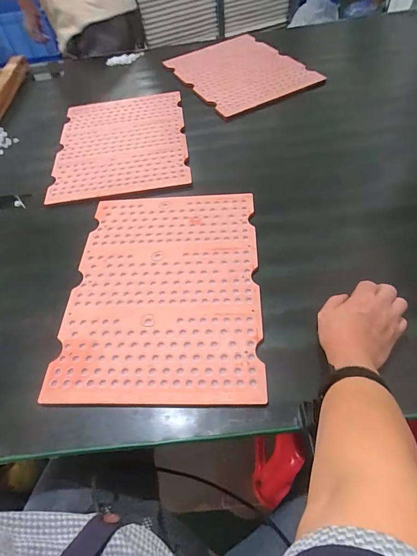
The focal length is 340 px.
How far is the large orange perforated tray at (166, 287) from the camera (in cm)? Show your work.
Edge pixels: (41, 387), (267, 387)
Physical span ≈ 35.8 cm
Apparent span = 267 − 41 = 226 px
Distance from the camera = focal length × physical span / apparent span = 340 × 35.8 / 226 = 53.9 cm
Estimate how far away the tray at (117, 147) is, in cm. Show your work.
Edge pixels: (45, 194), (190, 171)
Physical span ≈ 34.9 cm
Apparent span = √((190 − 45)² + (194 − 171)²) = 147 px
Distance from the camera = focal length × physical span / apparent span = 340 × 34.9 / 147 = 80.7 cm
